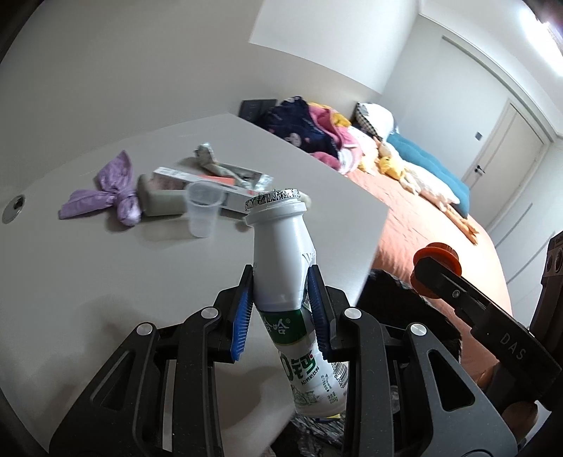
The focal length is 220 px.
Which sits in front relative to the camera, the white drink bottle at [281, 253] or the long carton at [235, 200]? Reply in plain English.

The white drink bottle is nearer the lens.

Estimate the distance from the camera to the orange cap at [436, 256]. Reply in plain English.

About 13.1cm.

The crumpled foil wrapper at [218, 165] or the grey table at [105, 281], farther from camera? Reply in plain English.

The crumpled foil wrapper sits farther back.

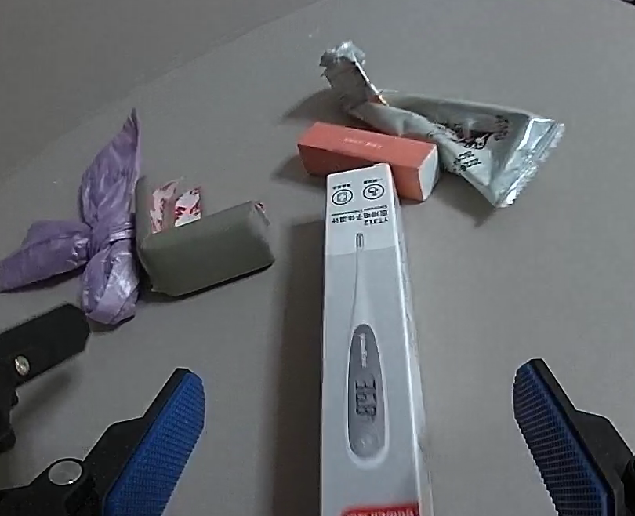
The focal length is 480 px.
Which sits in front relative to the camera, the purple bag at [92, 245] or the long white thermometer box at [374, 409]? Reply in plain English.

The long white thermometer box is nearer the lens.

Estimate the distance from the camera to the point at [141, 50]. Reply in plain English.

About 35.8cm.

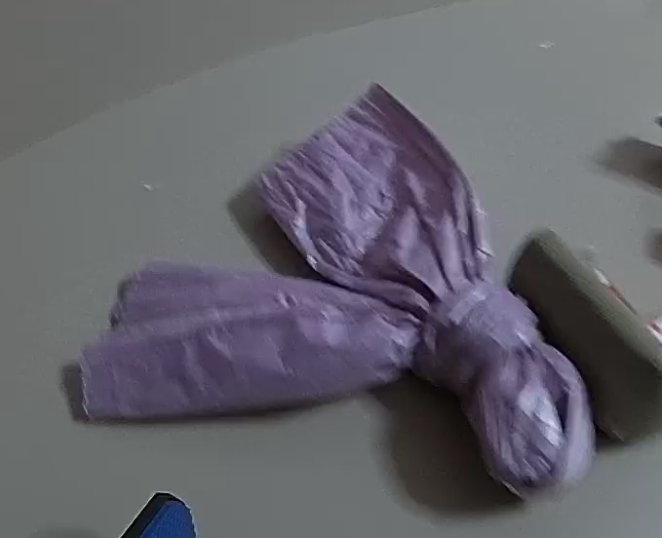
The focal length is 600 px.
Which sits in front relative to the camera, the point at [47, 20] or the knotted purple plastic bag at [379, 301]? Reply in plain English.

The knotted purple plastic bag at [379, 301] is nearer the lens.

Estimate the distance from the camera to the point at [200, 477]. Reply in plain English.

About 14.8cm.

